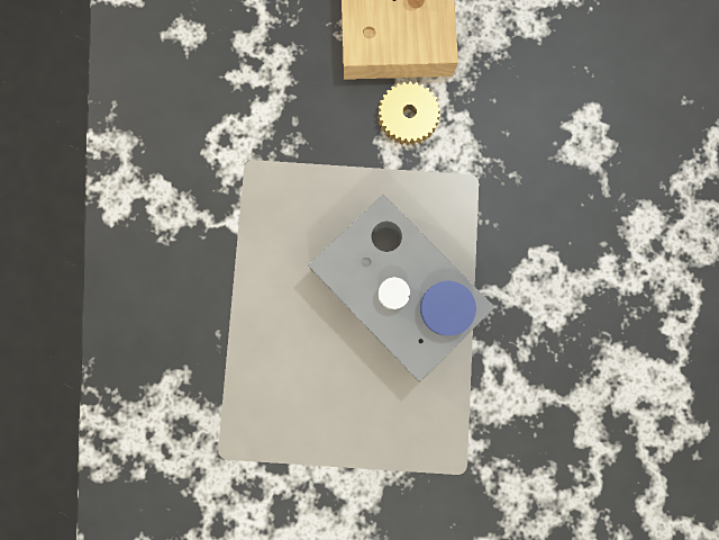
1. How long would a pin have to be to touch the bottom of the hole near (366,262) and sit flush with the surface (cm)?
About 0.3 cm
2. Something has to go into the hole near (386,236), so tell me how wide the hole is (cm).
About 2.5 cm
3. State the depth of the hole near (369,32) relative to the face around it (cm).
About 0.4 cm
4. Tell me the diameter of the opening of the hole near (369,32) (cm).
About 1.1 cm
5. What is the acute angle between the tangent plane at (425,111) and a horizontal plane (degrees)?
About 0 degrees
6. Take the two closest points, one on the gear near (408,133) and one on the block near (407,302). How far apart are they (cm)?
About 5.7 cm
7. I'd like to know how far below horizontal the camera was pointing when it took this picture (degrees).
About 83 degrees
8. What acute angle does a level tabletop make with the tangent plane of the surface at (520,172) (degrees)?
About 0 degrees
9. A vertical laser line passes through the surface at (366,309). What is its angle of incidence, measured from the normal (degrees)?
About 0 degrees
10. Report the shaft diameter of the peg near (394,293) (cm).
About 2.5 cm
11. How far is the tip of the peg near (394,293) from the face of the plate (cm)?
About 1.2 cm
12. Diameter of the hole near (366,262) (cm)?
About 0.8 cm
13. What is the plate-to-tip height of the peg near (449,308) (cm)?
About 1.2 cm
